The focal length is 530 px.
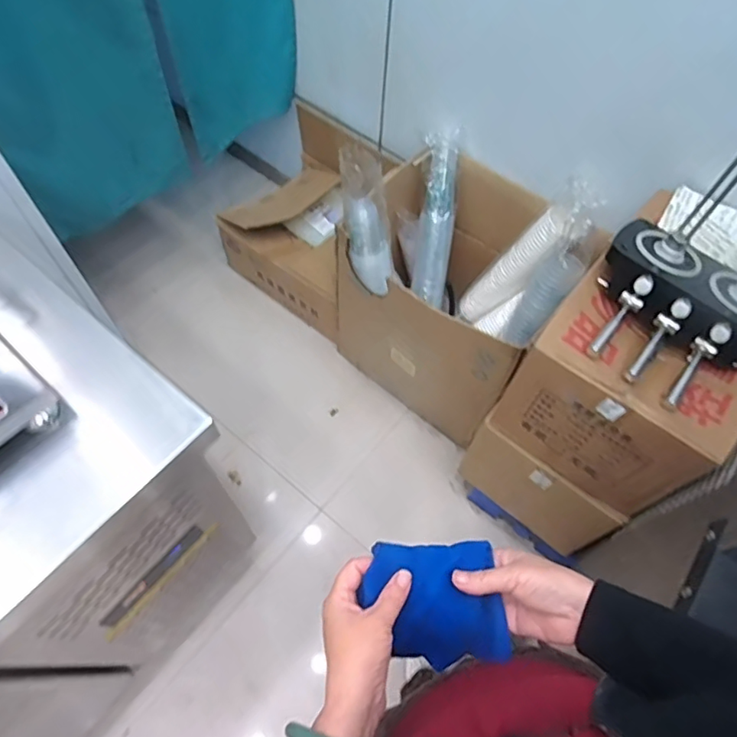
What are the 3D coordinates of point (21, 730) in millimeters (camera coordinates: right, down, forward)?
(-615, 640, 941)

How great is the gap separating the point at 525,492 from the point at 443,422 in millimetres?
305

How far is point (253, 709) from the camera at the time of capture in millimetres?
1098

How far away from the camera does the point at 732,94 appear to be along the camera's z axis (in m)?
1.20

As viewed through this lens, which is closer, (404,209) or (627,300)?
(627,300)

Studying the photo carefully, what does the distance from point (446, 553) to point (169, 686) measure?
2.988 ft

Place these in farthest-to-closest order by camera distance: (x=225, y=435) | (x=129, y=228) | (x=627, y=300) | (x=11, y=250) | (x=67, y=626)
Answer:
(x=129, y=228) → (x=225, y=435) → (x=11, y=250) → (x=627, y=300) → (x=67, y=626)

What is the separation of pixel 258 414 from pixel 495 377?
638 mm

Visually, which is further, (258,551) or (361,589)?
(258,551)

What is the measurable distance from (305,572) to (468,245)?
890mm

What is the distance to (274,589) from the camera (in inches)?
47.54

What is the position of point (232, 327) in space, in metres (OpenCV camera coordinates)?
(-0.386, -0.116, 1.513)

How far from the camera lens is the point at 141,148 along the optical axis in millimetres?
1168

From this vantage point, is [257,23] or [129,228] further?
[129,228]

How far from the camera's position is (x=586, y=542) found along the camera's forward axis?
1.05 metres

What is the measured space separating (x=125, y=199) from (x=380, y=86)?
2.158 feet

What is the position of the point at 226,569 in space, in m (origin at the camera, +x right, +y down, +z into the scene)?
(-0.312, 0.443, 1.169)

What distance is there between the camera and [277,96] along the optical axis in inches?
55.14

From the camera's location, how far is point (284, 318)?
152.2cm

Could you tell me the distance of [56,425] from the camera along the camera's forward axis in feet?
2.01

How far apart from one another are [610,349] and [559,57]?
76.8 centimetres

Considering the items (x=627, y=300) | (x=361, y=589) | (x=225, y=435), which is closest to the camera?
(x=361, y=589)

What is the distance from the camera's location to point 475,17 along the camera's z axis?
1157 mm
